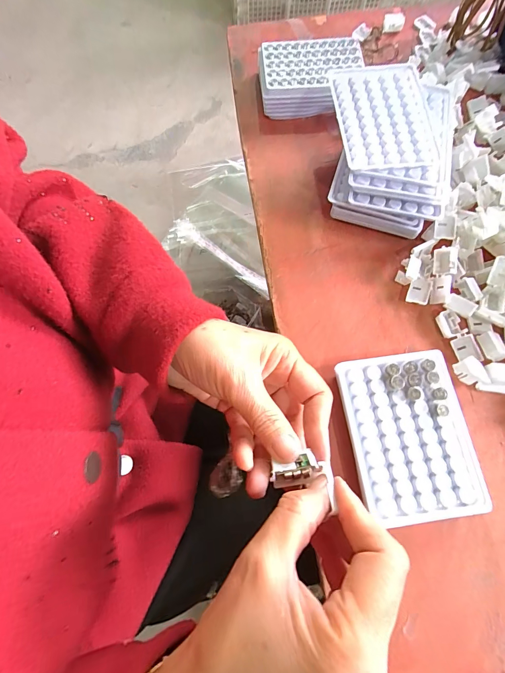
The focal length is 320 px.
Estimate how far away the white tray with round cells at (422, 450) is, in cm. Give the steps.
Edges: (395, 354), (431, 521)
Physical span ≈ 14.5 cm
Apparent span = √((431 - 395)² + (521 - 354)²) = 171 px
Distance from the camera = focal length · physical span / apparent span = 320 · 14.5 / 171 = 27.1 cm
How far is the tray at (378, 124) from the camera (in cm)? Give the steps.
Edges: (372, 66), (396, 168)
Physical span ≈ 10.6 cm
Apparent span = √((396 - 372)² + (168 - 66)²) = 105 px
Distance from the camera = focal length · physical span / apparent span = 320 · 10.6 / 105 = 32.3 cm
